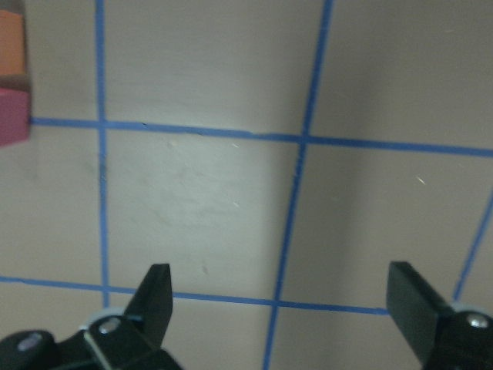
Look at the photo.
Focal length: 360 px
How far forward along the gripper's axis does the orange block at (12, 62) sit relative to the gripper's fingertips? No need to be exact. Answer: 24 cm
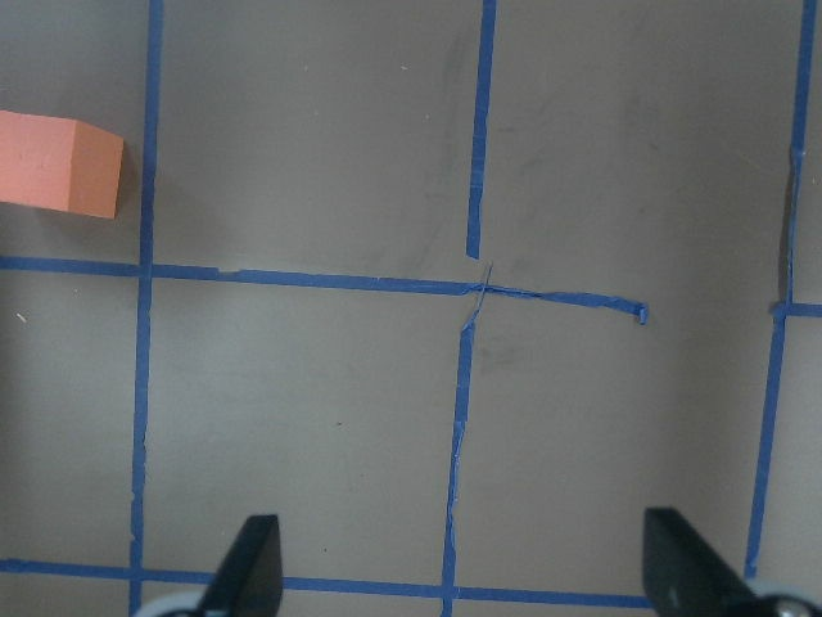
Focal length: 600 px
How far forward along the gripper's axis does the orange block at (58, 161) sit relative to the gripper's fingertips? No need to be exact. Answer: 23 cm
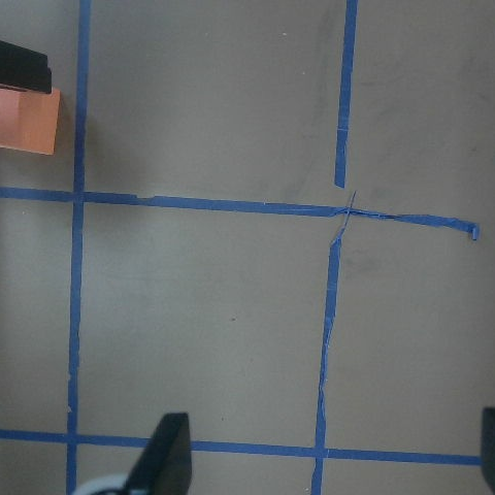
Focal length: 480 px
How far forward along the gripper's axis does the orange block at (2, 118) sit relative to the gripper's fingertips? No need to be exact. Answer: 23 cm
